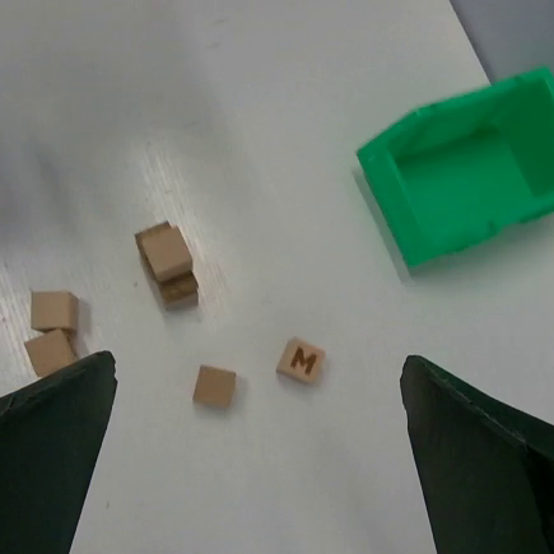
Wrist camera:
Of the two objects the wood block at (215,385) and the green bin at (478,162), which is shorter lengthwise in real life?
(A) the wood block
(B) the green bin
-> A
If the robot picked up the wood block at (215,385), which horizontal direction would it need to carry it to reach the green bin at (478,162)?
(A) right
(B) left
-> A
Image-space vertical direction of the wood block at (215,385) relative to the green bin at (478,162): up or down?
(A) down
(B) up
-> A
